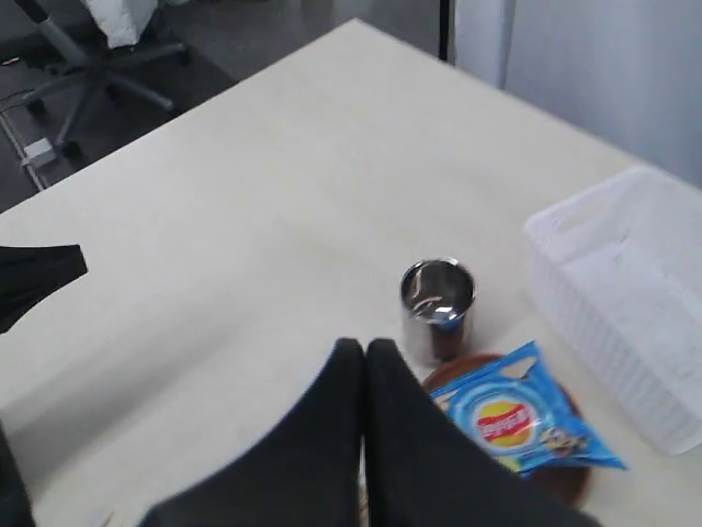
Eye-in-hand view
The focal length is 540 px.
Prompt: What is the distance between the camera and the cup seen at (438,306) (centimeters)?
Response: 49.5 centimeters.

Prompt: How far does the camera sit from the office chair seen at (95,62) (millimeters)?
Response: 1776 millimeters.

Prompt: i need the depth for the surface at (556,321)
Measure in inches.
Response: 20.0 inches.

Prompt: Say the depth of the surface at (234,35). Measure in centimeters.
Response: 218.8 centimeters.

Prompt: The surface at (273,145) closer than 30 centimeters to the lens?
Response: No.

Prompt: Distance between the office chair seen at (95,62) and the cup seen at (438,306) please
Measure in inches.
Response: 66.8 inches.

